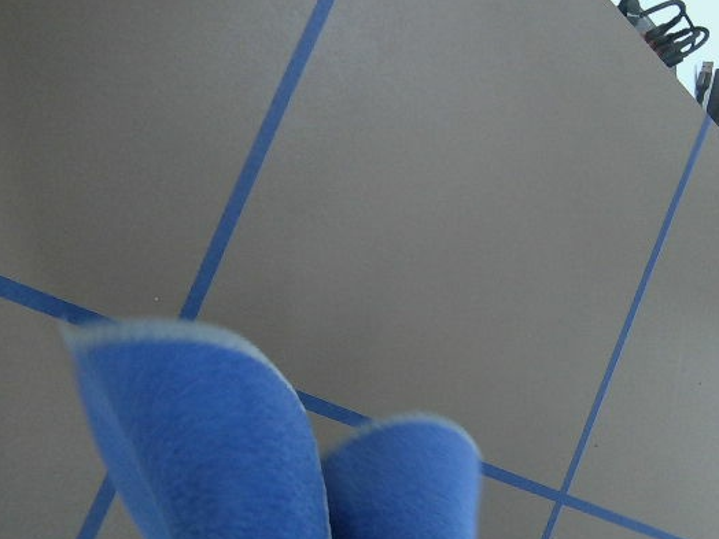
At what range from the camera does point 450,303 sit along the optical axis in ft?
1.595

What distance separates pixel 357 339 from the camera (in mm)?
444

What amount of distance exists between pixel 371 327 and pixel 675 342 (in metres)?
0.377

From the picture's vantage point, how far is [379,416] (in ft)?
1.513

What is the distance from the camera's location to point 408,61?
0.443 metres

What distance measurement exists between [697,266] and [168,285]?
543 mm

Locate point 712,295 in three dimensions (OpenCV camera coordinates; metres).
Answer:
(0.375, 0.028, 0.682)

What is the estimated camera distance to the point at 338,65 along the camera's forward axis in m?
0.414

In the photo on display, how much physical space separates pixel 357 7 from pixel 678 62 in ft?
1.456

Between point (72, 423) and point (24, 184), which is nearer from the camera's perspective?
point (24, 184)

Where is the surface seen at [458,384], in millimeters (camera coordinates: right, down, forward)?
(78, 90, 499)

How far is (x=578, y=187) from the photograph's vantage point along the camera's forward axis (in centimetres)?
54.9

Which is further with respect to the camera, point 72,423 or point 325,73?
point 325,73

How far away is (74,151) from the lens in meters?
0.335

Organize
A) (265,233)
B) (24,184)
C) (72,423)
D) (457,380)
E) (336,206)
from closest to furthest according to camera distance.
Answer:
(24,184), (72,423), (265,233), (336,206), (457,380)

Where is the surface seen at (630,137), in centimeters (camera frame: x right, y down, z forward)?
(24.3, -11.8, 58.0)

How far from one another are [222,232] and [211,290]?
0.035m

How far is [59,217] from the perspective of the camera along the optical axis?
33.4 centimetres

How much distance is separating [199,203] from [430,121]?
0.180 metres

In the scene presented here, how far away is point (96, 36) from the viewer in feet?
1.101

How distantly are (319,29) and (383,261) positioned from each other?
0.157m

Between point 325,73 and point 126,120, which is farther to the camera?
point 325,73

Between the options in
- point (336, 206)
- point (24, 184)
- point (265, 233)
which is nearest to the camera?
point (24, 184)
